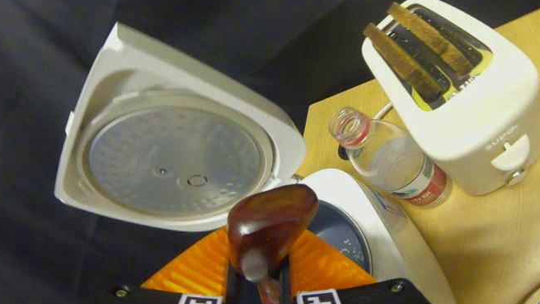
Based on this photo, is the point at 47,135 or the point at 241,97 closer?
the point at 241,97

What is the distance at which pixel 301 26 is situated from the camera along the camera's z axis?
0.440m

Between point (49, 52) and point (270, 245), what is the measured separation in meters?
0.819

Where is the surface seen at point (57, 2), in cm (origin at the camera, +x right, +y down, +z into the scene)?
(-55.4, -40.6, 40.8)

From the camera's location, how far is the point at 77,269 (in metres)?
0.683

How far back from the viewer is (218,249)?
11.5 centimetres

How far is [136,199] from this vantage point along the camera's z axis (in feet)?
0.859

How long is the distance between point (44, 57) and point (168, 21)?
1.433 ft

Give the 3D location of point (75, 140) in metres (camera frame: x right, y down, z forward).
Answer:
(-0.159, -0.003, 0.176)

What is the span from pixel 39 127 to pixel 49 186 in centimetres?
20.4

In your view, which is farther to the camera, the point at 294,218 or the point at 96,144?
the point at 96,144

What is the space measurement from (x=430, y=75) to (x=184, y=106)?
0.676 ft

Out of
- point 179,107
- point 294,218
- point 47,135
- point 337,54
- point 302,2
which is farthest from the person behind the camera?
point 47,135

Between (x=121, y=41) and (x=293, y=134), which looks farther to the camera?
(x=293, y=134)

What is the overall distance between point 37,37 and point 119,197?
2.254ft

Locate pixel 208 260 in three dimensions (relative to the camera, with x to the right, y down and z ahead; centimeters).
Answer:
(-2.5, 5.5, 10.6)

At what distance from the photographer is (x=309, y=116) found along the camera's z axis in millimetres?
662

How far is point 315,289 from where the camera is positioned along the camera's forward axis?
87 millimetres

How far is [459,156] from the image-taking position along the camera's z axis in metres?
0.170

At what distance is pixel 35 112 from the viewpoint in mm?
528

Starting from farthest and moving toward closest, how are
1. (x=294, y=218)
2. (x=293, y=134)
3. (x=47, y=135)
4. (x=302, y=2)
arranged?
(x=47, y=135), (x=302, y=2), (x=293, y=134), (x=294, y=218)

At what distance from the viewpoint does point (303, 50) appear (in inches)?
19.27

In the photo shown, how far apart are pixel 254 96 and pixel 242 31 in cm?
33.5
